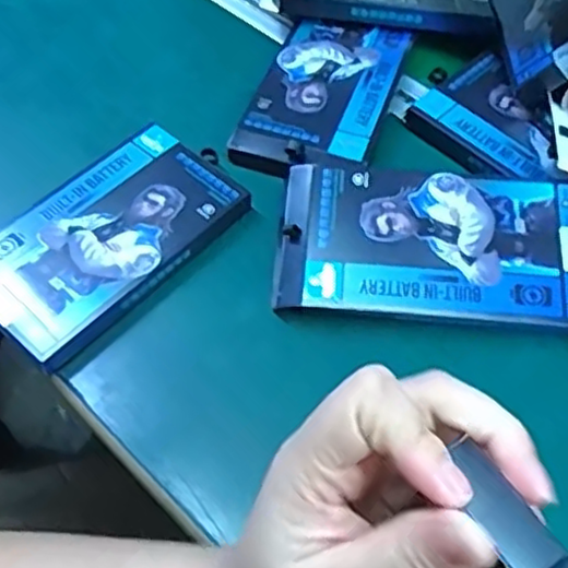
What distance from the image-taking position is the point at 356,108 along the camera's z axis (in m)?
0.505

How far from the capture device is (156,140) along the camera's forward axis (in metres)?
0.489

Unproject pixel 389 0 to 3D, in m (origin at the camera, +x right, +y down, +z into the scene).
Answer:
(0.080, -0.215, 0.548)

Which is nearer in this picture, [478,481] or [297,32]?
[478,481]

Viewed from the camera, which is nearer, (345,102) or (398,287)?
(398,287)

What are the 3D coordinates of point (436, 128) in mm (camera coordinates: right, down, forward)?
(104, -106, 497)

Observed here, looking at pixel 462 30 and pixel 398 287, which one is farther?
pixel 462 30

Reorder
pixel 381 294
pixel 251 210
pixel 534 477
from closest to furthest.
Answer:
1. pixel 534 477
2. pixel 381 294
3. pixel 251 210

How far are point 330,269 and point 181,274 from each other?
9.4 cm

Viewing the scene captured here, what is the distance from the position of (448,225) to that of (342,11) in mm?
210

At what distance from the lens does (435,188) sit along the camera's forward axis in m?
0.446

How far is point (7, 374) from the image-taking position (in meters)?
0.883

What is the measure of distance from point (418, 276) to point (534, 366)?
0.261 ft

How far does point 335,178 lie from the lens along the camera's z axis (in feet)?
1.478

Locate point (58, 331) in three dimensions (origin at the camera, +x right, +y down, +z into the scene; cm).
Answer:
(-12.3, 2.6, 41.1)

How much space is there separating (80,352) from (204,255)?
3.74 inches

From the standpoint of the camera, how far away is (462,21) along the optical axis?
54.6 cm

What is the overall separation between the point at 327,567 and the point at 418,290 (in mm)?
222

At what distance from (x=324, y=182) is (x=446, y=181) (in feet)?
0.242

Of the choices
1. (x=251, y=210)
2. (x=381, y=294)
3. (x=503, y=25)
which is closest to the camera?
(x=381, y=294)

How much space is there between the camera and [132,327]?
0.443m

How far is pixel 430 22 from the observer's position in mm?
546

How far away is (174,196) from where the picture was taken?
1.521 ft
